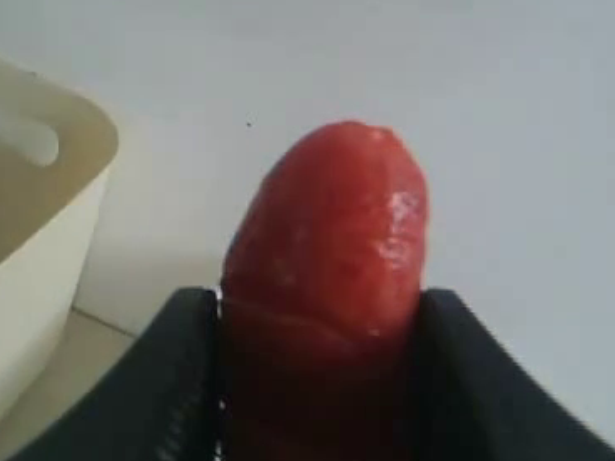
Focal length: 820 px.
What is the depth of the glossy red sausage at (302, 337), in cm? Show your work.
True size ≈ 2.4 cm
Endpoints: (223, 335), (407, 340)
Apparent size = √((407 - 223)² + (340 - 335)²) = 184 px
Distance = focal length · true size / apparent size = 820 · 2.4 / 184 = 10.7 cm
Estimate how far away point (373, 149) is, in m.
0.108
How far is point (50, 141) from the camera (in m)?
0.456
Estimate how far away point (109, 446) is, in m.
0.074
